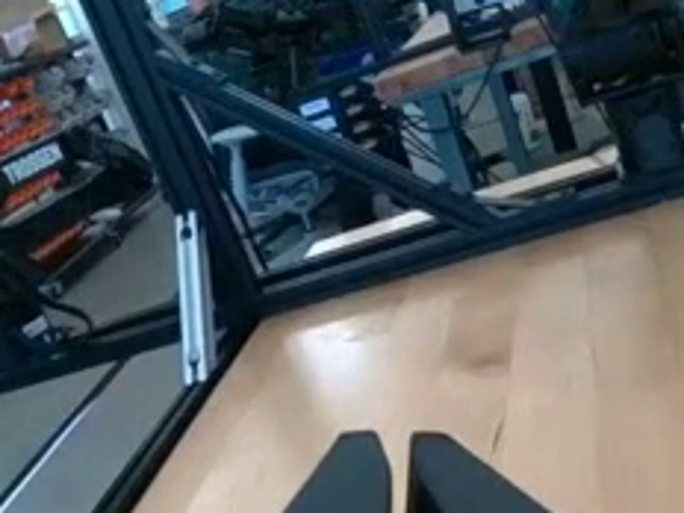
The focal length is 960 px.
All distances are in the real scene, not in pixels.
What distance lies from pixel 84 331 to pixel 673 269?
58.0 centimetres

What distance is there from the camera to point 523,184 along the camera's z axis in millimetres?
842

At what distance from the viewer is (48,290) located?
0.927 m

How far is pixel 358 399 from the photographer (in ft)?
1.937

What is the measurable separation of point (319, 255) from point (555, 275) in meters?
0.261

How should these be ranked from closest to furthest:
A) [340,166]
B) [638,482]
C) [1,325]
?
1. [638,482]
2. [340,166]
3. [1,325]

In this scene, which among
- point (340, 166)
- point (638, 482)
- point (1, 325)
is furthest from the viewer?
point (1, 325)

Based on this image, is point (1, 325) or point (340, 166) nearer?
point (340, 166)

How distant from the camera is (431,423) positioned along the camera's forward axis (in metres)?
0.525

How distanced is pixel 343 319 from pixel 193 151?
0.623 feet

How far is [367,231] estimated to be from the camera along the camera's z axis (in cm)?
88.9

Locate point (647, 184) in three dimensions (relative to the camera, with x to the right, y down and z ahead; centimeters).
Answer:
(22.5, -5.2, 71.4)

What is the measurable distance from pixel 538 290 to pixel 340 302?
19.4cm

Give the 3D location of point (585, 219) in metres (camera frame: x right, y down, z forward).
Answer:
(0.184, -0.027, 0.732)

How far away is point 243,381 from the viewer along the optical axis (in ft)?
2.266

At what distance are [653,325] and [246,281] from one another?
0.375 m

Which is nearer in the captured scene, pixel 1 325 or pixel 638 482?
pixel 638 482

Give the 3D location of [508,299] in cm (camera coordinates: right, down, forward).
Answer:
(11.3, 3.0, 65.3)

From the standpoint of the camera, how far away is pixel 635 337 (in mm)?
530

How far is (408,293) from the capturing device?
73.8 centimetres

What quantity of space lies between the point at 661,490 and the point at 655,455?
0.026m

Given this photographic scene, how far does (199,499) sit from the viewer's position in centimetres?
54.4
